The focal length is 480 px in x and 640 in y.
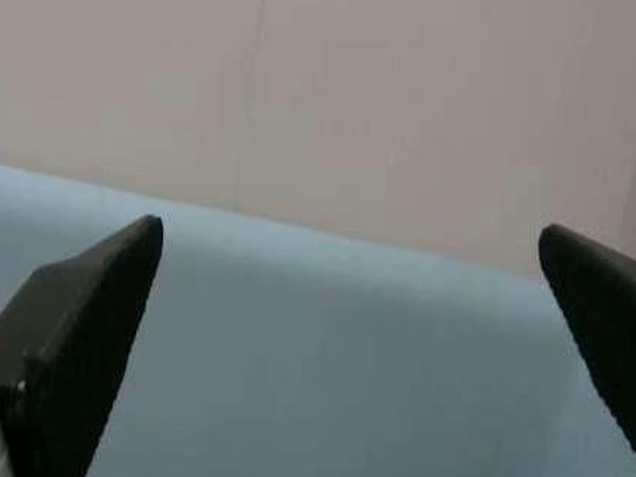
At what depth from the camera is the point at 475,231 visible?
88.7 cm

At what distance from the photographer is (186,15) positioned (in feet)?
2.379

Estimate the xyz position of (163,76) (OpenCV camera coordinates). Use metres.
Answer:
(-0.238, -0.187, 0.735)

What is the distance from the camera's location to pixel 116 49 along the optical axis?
713mm

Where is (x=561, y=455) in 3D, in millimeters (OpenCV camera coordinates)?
(307, 206, 608)

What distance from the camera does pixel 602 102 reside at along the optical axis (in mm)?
873

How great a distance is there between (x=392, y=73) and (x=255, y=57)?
0.745ft

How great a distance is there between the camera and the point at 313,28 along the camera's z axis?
767mm

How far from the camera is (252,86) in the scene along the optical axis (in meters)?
0.766

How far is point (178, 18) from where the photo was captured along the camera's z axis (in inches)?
28.50

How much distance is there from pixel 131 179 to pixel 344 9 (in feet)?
1.297

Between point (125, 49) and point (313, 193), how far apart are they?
338 mm

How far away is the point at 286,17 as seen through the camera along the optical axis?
2.478 feet

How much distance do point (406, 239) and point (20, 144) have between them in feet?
2.071

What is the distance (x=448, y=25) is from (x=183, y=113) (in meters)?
0.449

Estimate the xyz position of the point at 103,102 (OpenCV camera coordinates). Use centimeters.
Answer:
(-32.7, -15.5, 72.4)

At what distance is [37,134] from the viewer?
709 mm

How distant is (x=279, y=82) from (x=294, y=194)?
0.140 metres
